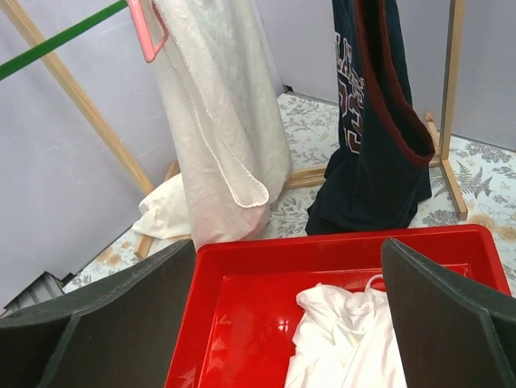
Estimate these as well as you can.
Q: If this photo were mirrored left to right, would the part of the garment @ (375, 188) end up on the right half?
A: no
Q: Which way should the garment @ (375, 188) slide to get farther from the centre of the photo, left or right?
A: right
